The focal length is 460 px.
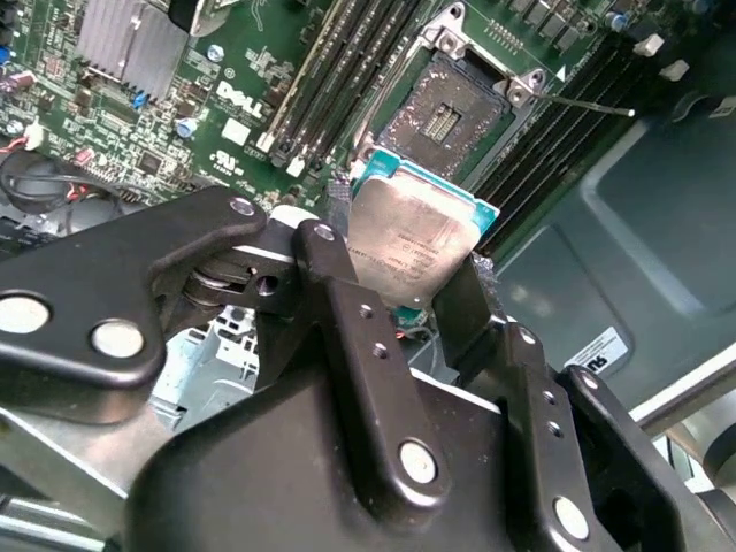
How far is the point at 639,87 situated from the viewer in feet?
0.79

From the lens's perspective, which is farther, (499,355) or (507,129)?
(507,129)

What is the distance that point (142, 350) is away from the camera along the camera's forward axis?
6.1cm

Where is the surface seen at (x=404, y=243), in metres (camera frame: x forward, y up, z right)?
(0.145, 0.010, 0.012)

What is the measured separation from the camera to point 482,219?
0.14m

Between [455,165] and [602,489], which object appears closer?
[602,489]

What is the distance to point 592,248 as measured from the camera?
0.24 m

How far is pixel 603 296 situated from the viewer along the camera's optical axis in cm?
22.1

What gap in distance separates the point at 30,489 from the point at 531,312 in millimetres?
243

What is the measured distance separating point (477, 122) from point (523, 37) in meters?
0.05

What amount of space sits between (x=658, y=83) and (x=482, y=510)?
0.26 metres

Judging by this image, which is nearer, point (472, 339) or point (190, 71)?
point (472, 339)

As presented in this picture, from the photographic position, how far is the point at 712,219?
19.1cm

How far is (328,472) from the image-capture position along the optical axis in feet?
0.20

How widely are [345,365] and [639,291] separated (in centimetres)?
18.2

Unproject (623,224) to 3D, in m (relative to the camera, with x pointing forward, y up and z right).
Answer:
(0.232, 0.025, 0.132)

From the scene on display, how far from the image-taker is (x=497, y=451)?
0.08m

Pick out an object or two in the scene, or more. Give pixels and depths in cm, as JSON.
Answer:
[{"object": "socket", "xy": [452, 112], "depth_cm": 25.2}, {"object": "cpu", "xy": [416, 244], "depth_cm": 14.5}]
